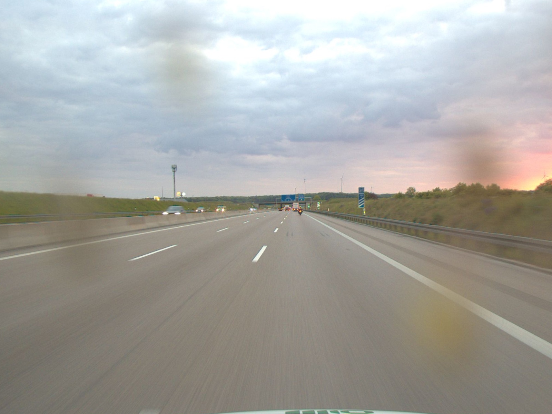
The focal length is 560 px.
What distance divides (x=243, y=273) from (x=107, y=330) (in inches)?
229

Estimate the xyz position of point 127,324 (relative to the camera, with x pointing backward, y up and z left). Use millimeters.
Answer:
(-7194, -1430, 1894)

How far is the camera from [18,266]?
13.9 metres

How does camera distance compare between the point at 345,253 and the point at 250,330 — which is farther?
the point at 345,253

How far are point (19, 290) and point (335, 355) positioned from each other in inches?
269

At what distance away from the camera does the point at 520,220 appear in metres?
22.6

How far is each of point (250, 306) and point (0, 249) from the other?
12.8 metres

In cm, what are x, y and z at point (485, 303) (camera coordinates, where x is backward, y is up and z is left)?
(-864, -145, -330)

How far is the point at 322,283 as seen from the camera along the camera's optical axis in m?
10.9

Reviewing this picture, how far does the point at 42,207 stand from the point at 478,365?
75.1m

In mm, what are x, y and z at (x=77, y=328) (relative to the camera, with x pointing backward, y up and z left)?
(-6975, -1424, 2442)

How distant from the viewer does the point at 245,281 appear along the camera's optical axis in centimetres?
1124

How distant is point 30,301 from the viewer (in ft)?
29.5

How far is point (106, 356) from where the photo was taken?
5623mm

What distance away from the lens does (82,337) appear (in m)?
6.56

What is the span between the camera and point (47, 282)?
11213mm

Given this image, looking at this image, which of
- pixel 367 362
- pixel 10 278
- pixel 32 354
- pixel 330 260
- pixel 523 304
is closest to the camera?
pixel 367 362

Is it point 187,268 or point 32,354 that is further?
point 187,268

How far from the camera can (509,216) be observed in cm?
2423

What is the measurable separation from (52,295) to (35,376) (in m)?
4.84

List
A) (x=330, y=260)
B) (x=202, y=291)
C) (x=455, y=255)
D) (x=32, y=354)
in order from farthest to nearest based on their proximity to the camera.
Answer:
(x=455, y=255)
(x=330, y=260)
(x=202, y=291)
(x=32, y=354)

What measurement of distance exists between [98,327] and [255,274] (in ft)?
18.7

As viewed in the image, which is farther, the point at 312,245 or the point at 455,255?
the point at 312,245
